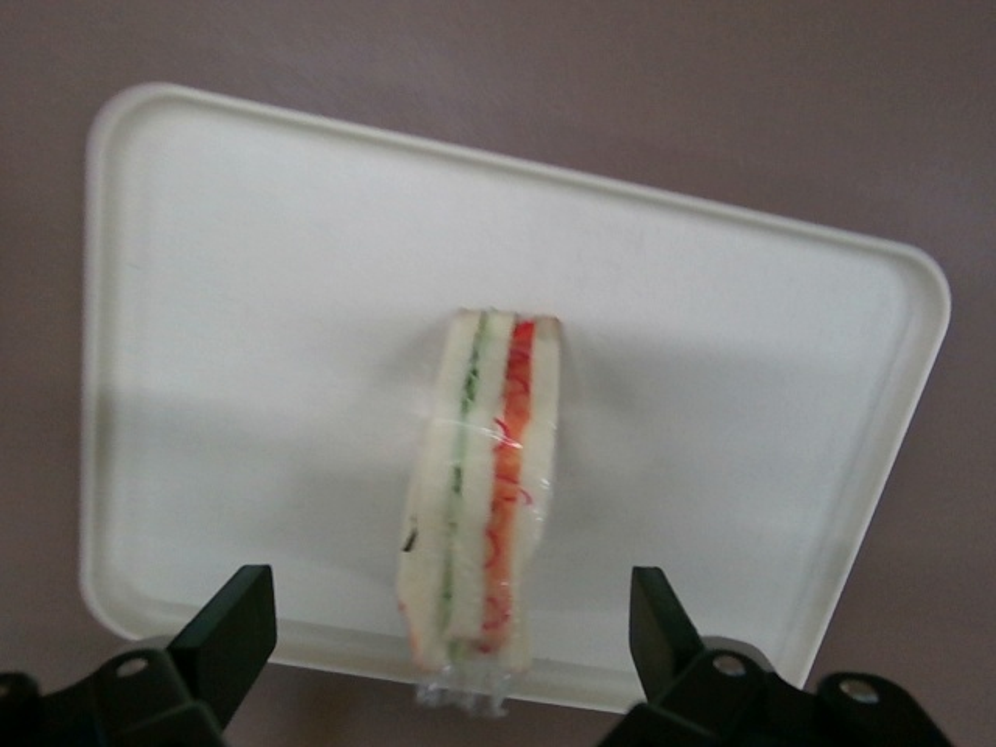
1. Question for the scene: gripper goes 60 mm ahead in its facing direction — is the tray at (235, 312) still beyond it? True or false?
True.
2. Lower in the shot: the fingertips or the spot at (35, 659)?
The spot at (35, 659).
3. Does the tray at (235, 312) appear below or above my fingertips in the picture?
Above.
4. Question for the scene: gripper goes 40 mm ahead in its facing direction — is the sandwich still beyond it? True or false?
True.
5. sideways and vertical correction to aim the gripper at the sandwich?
6 mm to the right, 5 mm up.
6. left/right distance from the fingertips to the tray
108 mm to the left.
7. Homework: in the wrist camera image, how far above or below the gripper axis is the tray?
65 mm up.
